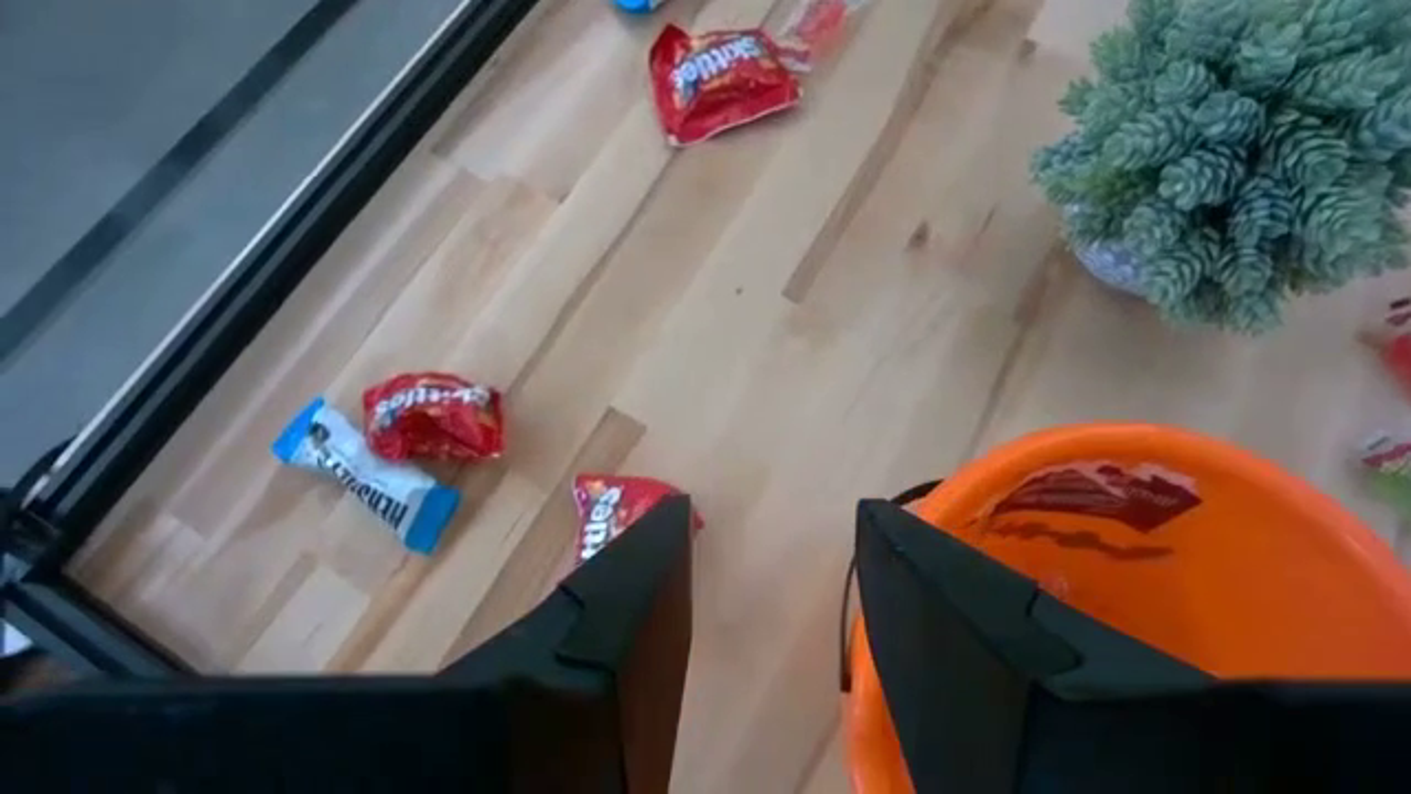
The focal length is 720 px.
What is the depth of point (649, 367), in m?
0.363
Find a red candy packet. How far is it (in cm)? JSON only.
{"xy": [614, 497], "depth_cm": 32.3}
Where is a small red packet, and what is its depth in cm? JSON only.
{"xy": [433, 417], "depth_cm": 32.7}
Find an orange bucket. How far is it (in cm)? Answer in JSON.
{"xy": [1169, 532], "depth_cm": 24.4}
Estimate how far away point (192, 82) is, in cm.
149.7
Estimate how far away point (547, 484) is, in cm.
34.6
